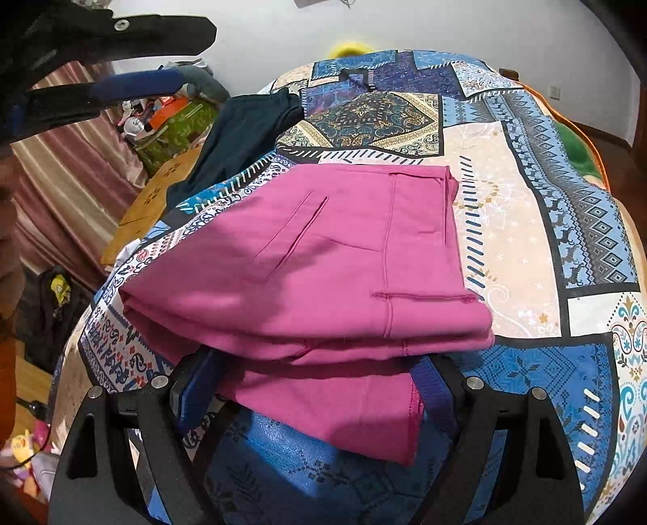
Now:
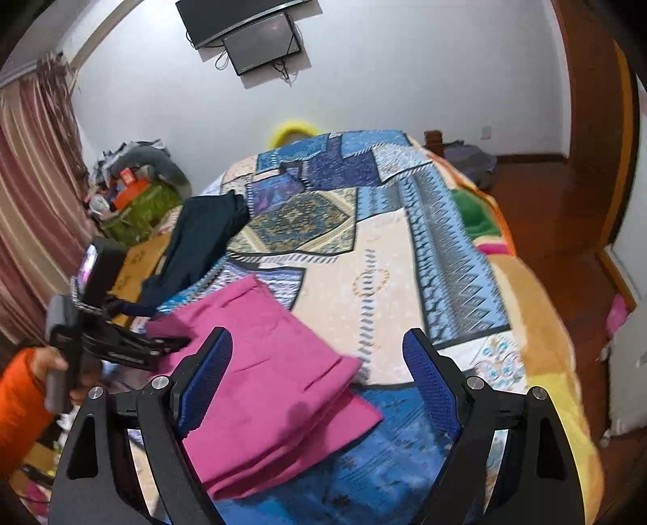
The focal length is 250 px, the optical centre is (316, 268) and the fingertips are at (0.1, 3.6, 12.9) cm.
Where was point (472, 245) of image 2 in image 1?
[585, 180]
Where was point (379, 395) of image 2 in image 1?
[504, 355]
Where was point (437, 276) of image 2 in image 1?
[562, 200]
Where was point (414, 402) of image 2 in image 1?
[547, 370]
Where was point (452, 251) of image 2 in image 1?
[563, 180]
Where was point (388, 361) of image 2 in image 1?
[510, 301]
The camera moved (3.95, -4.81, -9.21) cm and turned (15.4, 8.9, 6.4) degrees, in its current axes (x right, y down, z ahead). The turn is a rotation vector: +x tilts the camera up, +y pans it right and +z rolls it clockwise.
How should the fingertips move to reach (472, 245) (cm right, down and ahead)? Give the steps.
Match in image 1: (585, 180)
Lens distortion: too large to triangulate
Depth ≈ 28.4 cm
Right of the camera ≈ 20.9 cm
Down from the camera ≈ -3.0 cm
Offset = (right, down, depth) - fingertips = (20.9, -3.0, 28.4) - (0.1, 3.6, 12.9) = (20.8, -6.6, 15.5) cm
Between the fingers? no
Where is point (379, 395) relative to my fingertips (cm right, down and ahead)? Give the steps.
Match in image 1: (504, 355)
Lens distortion: too large to triangulate
Depth ≈ 19.8 cm
Right of the camera ≈ 5.7 cm
Down from the camera ≈ 11.5 cm
Offset = (right, down, depth) - fingertips = (5.7, 11.5, 19.8) - (0.1, 3.6, 12.9) = (5.6, 7.9, 6.9) cm
Between the fingers? no
